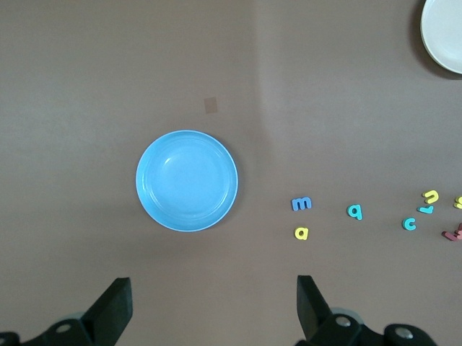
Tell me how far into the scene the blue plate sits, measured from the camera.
It's about 559 millimetres away.
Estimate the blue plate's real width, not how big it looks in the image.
Looks like 198 millimetres.
